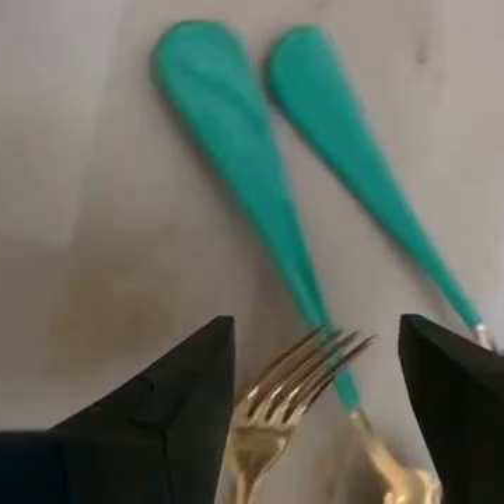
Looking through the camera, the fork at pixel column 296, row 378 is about 12.8 cm away.
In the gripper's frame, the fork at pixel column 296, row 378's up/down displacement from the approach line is 2.2 cm down.
